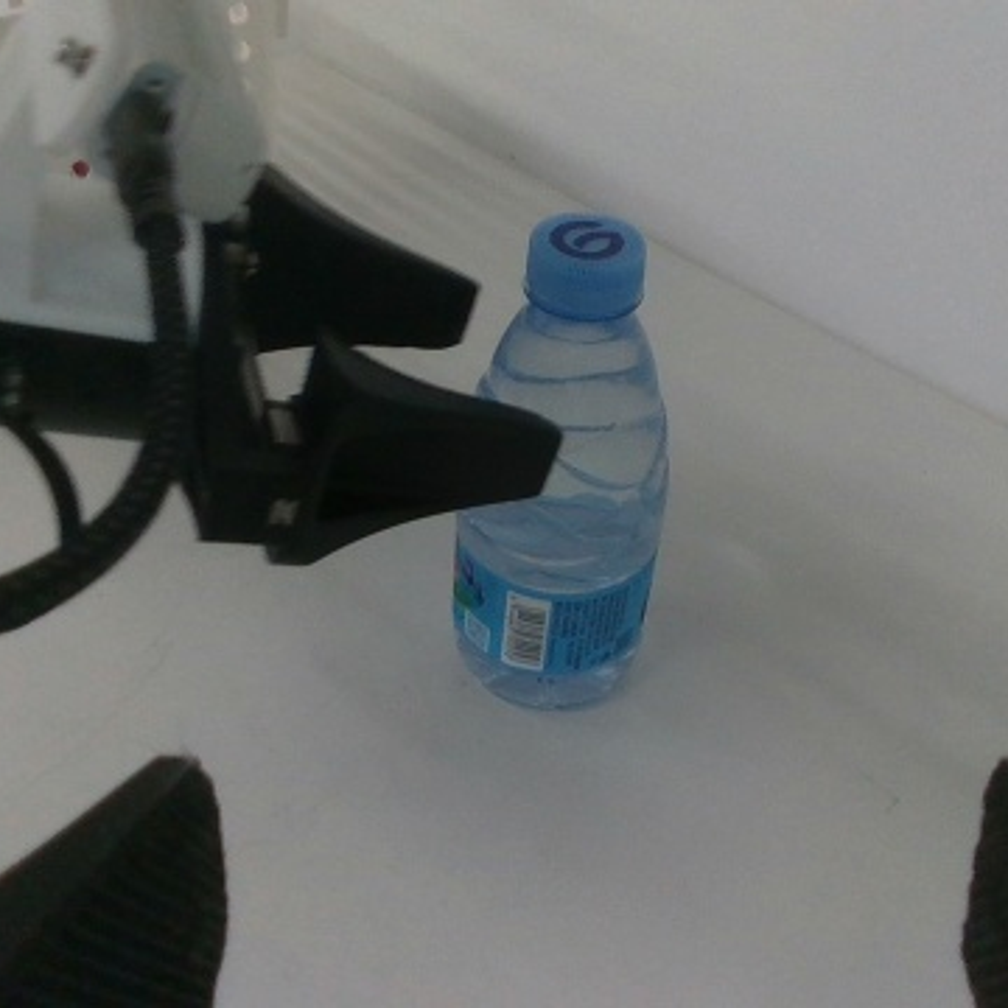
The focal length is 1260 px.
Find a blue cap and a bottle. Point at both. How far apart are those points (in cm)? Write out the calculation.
Blue cap: pixel (583, 261), depth ≈ 32.5 cm
Bottle: pixel (558, 547), depth ≈ 36.6 cm
Gap across the image ≈ 7.5 cm
Depth gap = 36.6 − 32.5 = 4.1 cm
Straight-line distance = √(gap across the image² + depth gap²) = √(7.5² + 4.1²) = 8.5 cm
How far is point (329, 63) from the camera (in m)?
0.78
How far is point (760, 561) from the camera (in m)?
0.48
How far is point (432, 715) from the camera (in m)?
0.42
